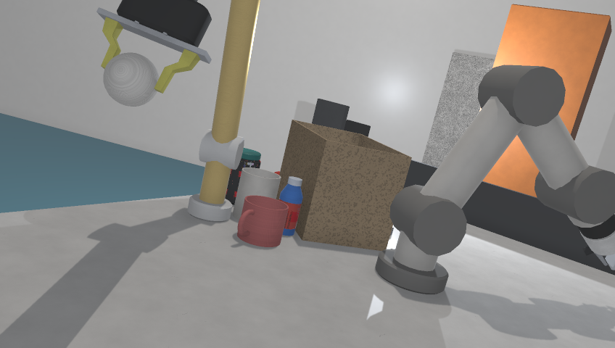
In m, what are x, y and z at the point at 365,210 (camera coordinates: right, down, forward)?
(0.125, 0.079, 1.080)

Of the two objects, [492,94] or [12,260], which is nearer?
[12,260]

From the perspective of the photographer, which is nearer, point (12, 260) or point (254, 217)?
point (12, 260)

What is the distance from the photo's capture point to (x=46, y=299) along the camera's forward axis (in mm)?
608

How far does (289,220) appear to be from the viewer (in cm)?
105.7

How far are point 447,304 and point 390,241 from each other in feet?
1.052

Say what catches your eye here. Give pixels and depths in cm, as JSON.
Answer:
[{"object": "ball", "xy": [130, 79], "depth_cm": 50.5}, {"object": "mug", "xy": [262, 221], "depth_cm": 95.2}, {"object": "bottle", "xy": [294, 203], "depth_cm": 105.0}]

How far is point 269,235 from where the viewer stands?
962mm

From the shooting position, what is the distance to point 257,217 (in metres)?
0.952

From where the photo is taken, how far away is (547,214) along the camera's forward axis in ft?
4.899

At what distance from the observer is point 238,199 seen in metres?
1.093

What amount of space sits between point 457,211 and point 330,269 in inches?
10.08

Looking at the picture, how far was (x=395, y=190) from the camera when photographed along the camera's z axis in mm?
1088

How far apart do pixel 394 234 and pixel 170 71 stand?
879 millimetres

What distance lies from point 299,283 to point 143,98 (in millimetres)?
436

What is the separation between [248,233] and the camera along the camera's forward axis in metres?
0.956

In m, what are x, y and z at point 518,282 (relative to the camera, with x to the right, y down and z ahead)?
(0.477, 0.245, 1.128)

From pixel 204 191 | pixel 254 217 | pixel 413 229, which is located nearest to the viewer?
pixel 413 229
